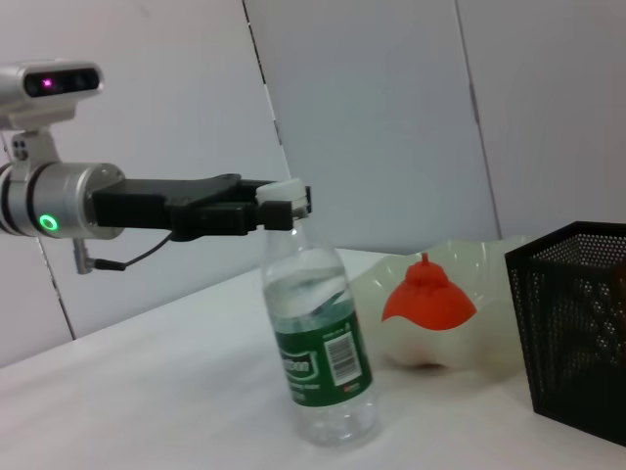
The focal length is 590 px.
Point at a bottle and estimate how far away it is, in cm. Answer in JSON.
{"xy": [309, 303], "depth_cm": 38.3}
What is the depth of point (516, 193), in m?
0.674
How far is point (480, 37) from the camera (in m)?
0.644
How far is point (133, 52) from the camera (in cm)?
87.6
